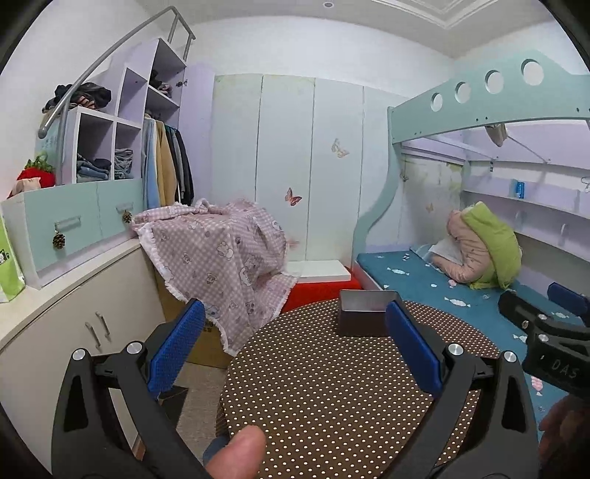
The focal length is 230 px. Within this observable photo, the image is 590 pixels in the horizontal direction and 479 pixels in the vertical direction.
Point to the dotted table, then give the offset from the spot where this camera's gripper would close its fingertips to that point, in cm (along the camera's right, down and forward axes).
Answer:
[325, 387], offset (4.9, 21.1, 18.0)

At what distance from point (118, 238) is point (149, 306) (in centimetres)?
35.3

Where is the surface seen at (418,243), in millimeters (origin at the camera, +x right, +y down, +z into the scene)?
(1118, 57, 1844)

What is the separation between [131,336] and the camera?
2.304ft

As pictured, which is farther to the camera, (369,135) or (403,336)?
(369,135)

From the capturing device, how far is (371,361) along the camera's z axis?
0.37 meters

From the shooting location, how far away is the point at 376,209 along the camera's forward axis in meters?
1.72

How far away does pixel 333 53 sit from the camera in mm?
1393

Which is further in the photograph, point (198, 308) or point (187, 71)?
point (187, 71)

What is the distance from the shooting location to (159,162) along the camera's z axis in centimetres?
102.7

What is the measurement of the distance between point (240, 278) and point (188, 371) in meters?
0.71

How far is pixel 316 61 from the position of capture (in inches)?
55.30

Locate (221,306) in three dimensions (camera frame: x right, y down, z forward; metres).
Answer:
(-0.337, 0.314, 0.965)

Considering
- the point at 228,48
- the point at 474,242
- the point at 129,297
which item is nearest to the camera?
the point at 129,297

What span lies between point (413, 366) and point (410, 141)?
6.360ft

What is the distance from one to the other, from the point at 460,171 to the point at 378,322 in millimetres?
2104

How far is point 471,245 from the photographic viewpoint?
116.3 cm

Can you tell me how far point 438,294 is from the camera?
111.9 centimetres
